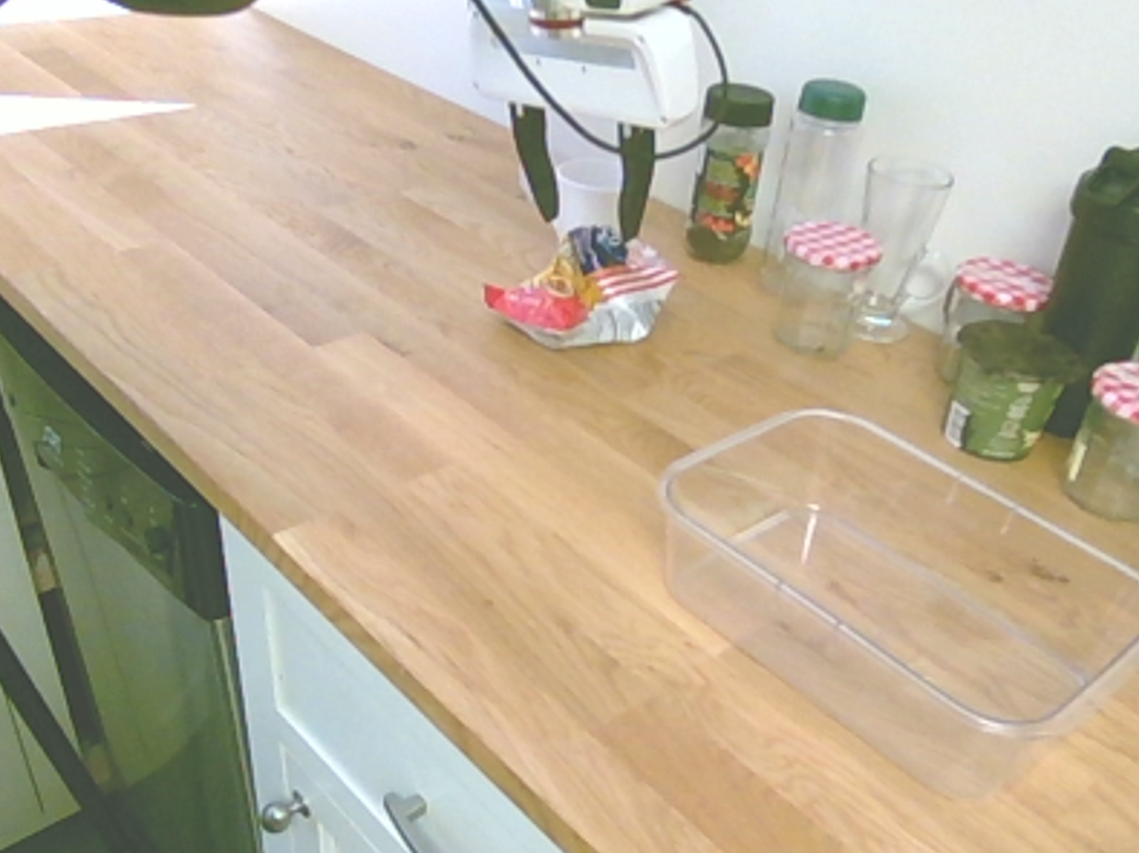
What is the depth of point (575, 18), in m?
0.791
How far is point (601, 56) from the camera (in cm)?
80.1
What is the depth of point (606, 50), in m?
0.795
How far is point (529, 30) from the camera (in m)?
0.831
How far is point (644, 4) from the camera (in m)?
0.745
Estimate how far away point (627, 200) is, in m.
0.863
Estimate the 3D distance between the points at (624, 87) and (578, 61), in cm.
4.4
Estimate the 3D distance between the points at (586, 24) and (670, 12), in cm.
5.9
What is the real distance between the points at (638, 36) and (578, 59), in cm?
6.9
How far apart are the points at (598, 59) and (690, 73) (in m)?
0.068
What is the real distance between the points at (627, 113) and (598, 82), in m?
0.032
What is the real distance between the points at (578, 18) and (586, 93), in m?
0.052
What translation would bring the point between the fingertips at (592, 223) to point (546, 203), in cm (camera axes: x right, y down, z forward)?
-3.8, -1.9, 0.9
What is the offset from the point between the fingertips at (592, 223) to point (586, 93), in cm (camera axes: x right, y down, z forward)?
-0.4, -7.0, -9.2
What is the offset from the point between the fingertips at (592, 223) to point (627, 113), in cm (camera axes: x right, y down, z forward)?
2.6, -5.0, -10.5
